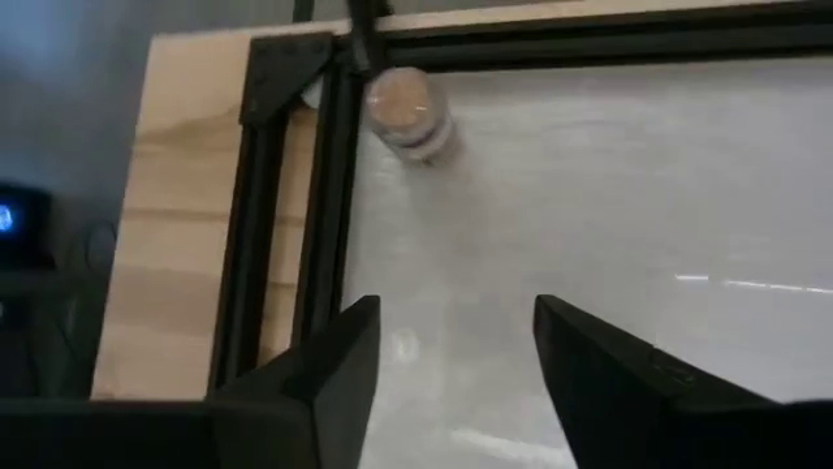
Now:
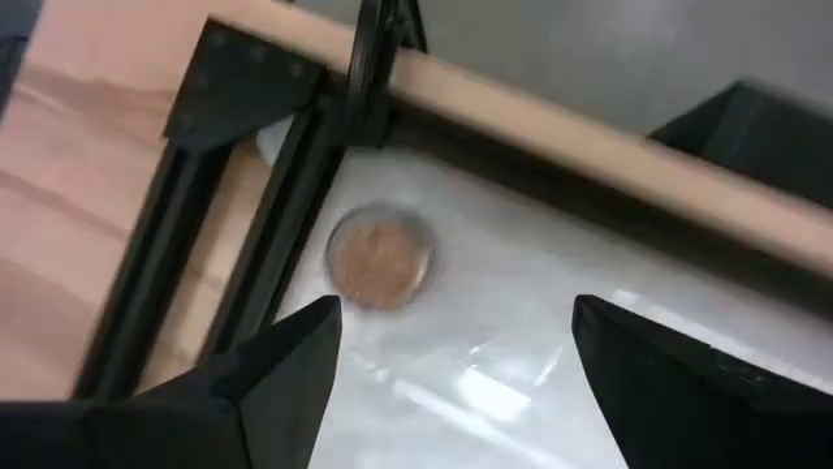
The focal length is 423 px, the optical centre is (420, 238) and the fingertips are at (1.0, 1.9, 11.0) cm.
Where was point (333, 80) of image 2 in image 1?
[342, 40]
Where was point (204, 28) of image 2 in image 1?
[250, 45]
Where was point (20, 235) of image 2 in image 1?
[158, 247]
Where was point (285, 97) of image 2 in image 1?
[313, 62]
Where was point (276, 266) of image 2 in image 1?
[338, 182]
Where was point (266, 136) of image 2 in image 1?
[308, 95]
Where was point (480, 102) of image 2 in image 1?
[439, 20]
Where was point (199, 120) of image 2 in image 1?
[261, 99]
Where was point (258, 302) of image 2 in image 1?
[330, 223]
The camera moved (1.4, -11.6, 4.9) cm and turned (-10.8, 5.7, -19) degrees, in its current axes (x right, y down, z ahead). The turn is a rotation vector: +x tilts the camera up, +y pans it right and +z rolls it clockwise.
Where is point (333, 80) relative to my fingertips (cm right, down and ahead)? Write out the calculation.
In image 1: (342, 40)
Lens distortion: small
With the camera's turn undone = (342, 40) rotated by (10.8, -5.7, 19) degrees = (379, -96)
Disparity in y = -96 - 80 = -176 px
Pixels from centre = -96 - 238 = -334 px
Depth = (focal length * move down - pixels from centre * move ahead) / disparity = (423 * (-11.6) - (-334) * 4.9) / (-176) = (-4906.8 - (-1636.6)) / (-176) = -3270.2 / (-176) = 18.6 cm
Right of the camera = (x - centre x) * depth / focal length = (333 - 420) * 18.6 / 423 = -3.8 cm
Down from the camera = (y - centre y) * depth / focal length = (80 - 238) * 18.6 / 423 = -6.9 cm
From the fingertips = (right, down, depth) - fingertips = (-3.8, -6.9, 18.6) - (1.0, 1.9, 11.0) = (-4.8, -8.8, 7.6) cm
Between the fingers? no
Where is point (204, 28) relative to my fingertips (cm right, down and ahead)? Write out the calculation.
In image 1: (250, 45)
Lens distortion: small
With the camera's turn undone = (250, 45) rotated by (10.8, -5.7, 19) degrees = (274, -135)
Disparity in y = -135 - 28 = -163 px
Pixels from centre = -135 - 238 = -373 px
Depth = (focal length * move down - pixels from centre * move ahead) / disparity = (423 * (-11.6) - (-373) * 4.9) / (-163) = (-4906.8 - (-1827.7)) / (-163) = -3079.1 / (-163) = 18.9 cm
Right of the camera = (x - centre x) * depth / focal length = (204 - 420) * 18.9 / 423 = -9.7 cm
Down from the camera = (y - centre y) * depth / focal length = (28 - 238) * 18.9 / 423 = -9.4 cm
From the fingertips = (right, down, depth) - fingertips = (-9.7, -9.4, 18.9) - (1.0, 1.9, 11.0) = (-10.7, -11.3, 7.9) cm
Between the fingers? no
